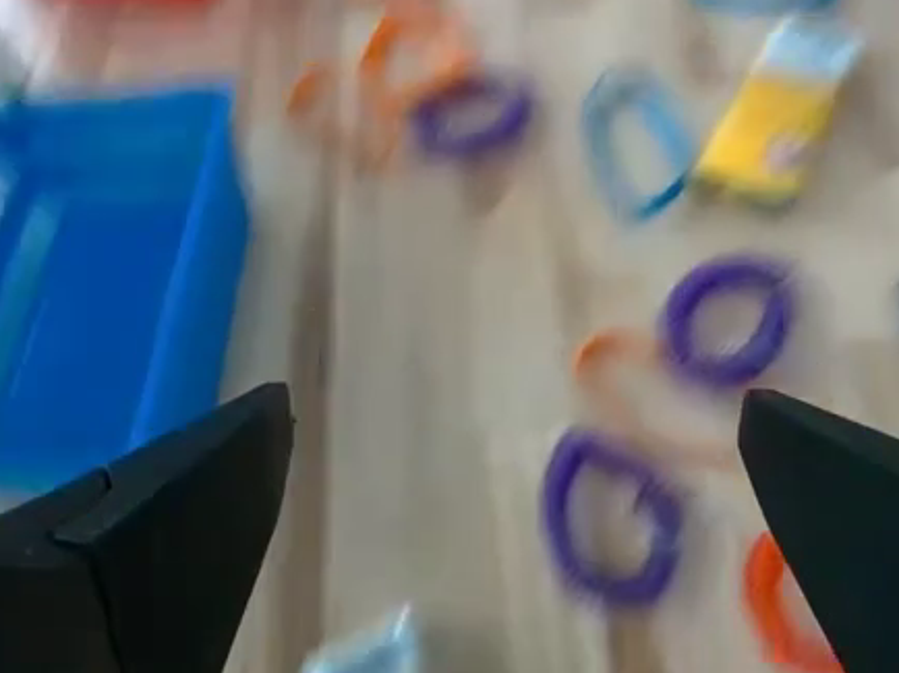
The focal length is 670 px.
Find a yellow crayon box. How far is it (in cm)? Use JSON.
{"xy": [767, 137], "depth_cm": 26.0}
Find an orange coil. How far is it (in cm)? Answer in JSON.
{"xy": [798, 651], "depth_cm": 18.7}
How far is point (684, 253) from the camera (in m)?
0.257
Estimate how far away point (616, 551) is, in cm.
21.1
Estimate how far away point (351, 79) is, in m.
0.328
